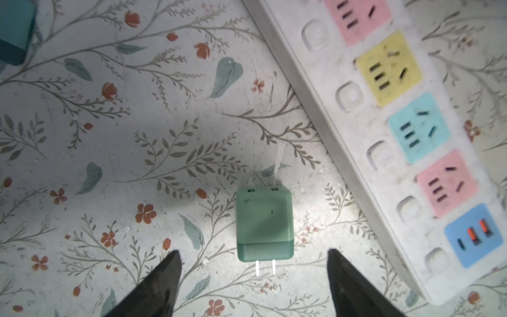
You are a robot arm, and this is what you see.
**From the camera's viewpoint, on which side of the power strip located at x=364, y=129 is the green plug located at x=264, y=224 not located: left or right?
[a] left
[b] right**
b

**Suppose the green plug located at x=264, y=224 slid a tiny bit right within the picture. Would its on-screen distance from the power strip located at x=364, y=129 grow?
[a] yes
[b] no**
b

